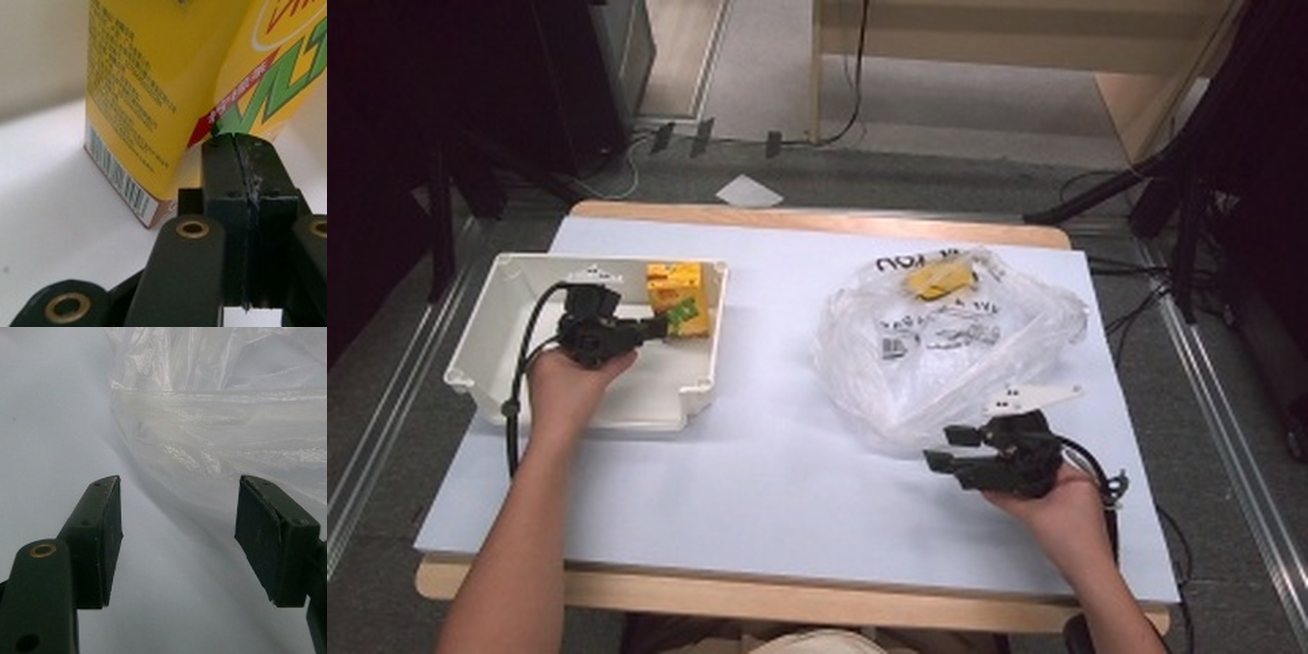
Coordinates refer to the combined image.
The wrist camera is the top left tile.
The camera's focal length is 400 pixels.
For this image, is point [245, 0] less than 10 cm away from the camera? Return a boolean.
Answer:
True
Determine whether point [6, 280] is positioned at a distance of less than 25 cm from the camera. Return a boolean.
Answer:
True
Point [49, 204] is how far from the camera in centimetres?
Answer:
14.2 cm.
How far does the camera sit from point [21, 304] in centimetres?
Answer:
12.7 cm.
depth from camera for point [10, 280]
Measure in centimetres.
Answer:
12.9 cm.
Find the depth of point [11, 294]. Measure in centimetres.
Answer:
12.7 cm.
Can you measure point [6, 280] to point [11, 294] in centimetres?
Answer:
0.5 cm.
